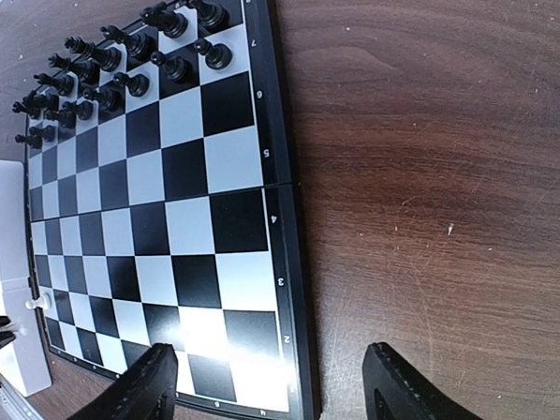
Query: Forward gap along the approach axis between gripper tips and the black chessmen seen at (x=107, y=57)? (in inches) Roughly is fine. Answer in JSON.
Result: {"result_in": 6}
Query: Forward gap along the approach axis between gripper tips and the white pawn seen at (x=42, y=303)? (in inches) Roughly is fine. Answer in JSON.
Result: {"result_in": 4}
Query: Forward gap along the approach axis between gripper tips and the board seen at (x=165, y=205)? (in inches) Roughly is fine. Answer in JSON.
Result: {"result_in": 4}
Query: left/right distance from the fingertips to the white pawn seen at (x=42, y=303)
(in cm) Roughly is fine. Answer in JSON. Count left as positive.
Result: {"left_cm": 21}
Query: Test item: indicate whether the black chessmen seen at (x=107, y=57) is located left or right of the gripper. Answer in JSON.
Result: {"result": "left"}
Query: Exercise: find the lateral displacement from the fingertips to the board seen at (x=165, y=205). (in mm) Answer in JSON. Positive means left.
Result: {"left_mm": 62}
